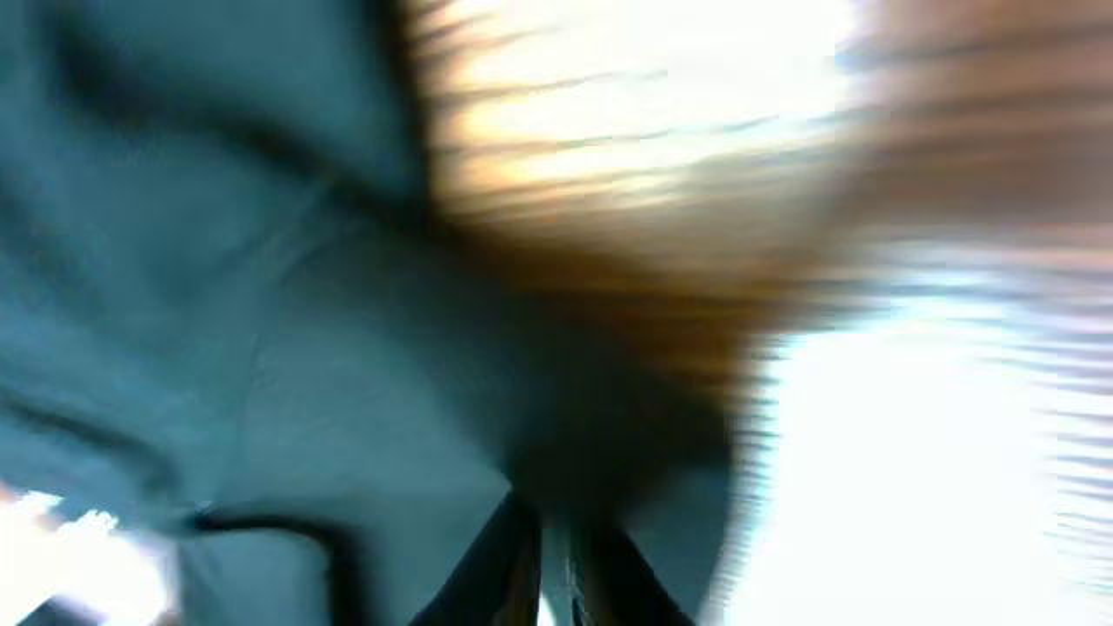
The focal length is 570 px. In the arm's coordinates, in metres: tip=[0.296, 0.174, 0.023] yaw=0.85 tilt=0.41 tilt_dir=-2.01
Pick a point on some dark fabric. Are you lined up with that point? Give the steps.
Dark fabric: pixel (261, 346)
Going straight down, the gripper lands at: (595, 432)
Gap right in the picture ≈ -0.083 m
Gap up in the picture ≈ 0.000 m
Picture right, in the arm's axes = (cos(yaw), sin(yaw)) = (cos(0.85), sin(0.85)) = (0.660, 0.751)
Picture up, in the arm's axes = (-sin(yaw), cos(yaw)) = (-0.751, 0.660)
Move = gap right × picture right + gap up × picture up = -0.083 × (0.660, 0.751) + 0.000 × (-0.751, 0.660) = (-0.055, -0.062) m
Goal = tip + move = (0.296, 0.174) + (-0.055, -0.062) = (0.241, 0.112) m
Distance to move = √((-0.055)² + (-0.062)²) = 0.083 m
Lined up (within 0.02 m)? 0.083 ≥ 0.02, so no
